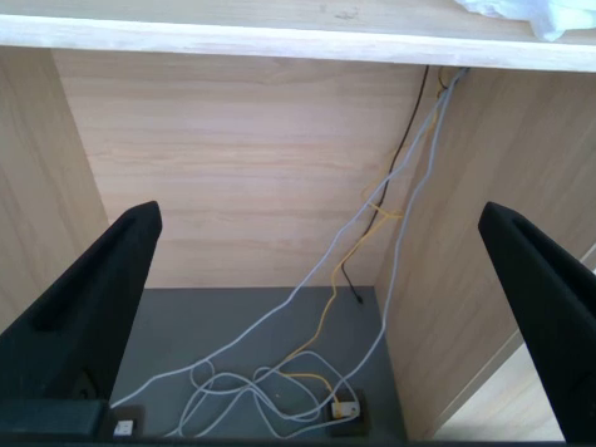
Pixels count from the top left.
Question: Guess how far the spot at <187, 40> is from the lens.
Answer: Maybe 255 millimeters.

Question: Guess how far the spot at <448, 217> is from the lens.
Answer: Maybe 803 millimeters.

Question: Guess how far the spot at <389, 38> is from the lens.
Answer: Maybe 260 millimeters.

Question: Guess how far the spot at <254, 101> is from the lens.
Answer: Maybe 811 millimeters.

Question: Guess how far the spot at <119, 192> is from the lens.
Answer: Maybe 947 millimeters.

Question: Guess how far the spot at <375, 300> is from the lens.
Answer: Maybe 1207 millimeters.

